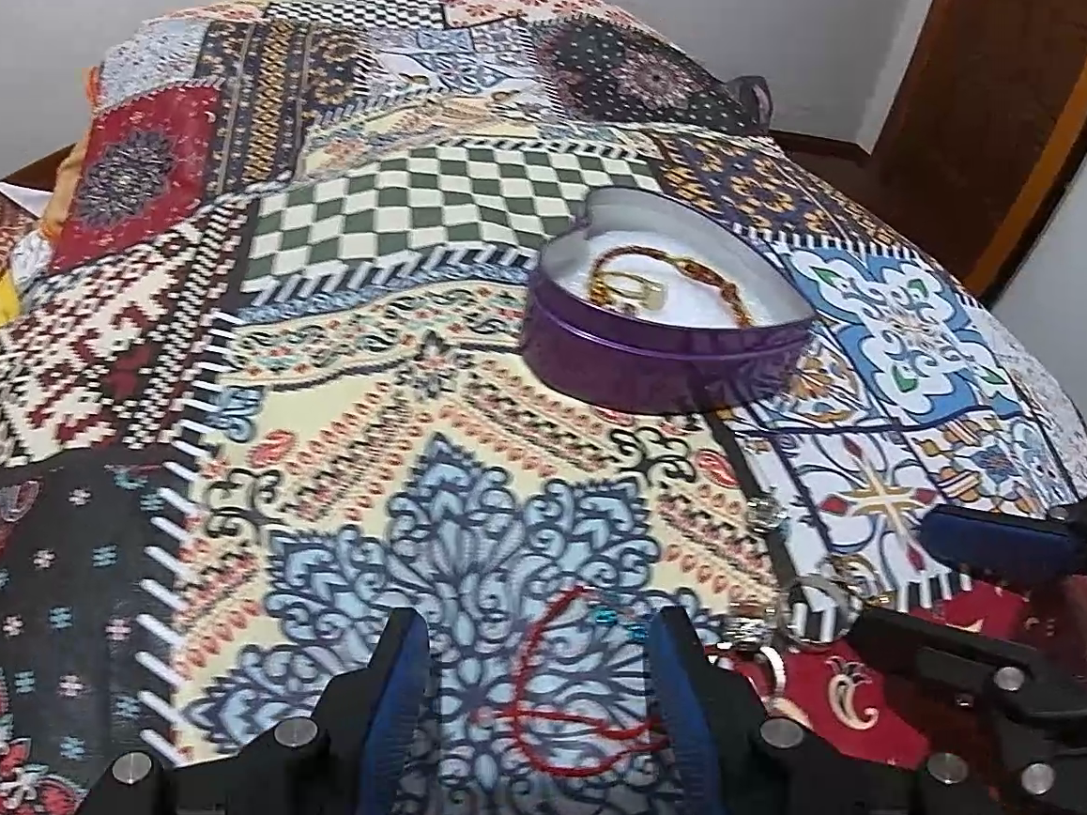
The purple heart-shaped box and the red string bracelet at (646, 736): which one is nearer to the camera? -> The red string bracelet
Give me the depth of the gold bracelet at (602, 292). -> 17.7 centimeters
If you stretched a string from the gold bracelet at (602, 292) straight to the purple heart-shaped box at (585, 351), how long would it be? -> 2.5 centimeters
